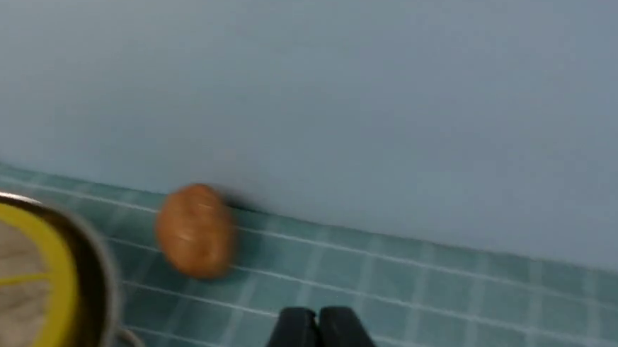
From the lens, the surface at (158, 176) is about 0.584 m away.
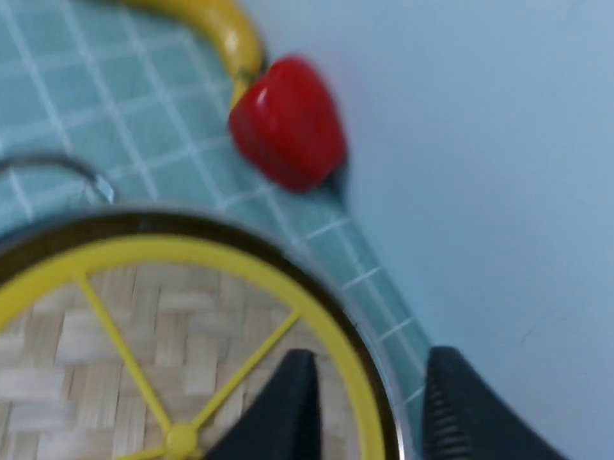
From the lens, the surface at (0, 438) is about 0.227 m away.
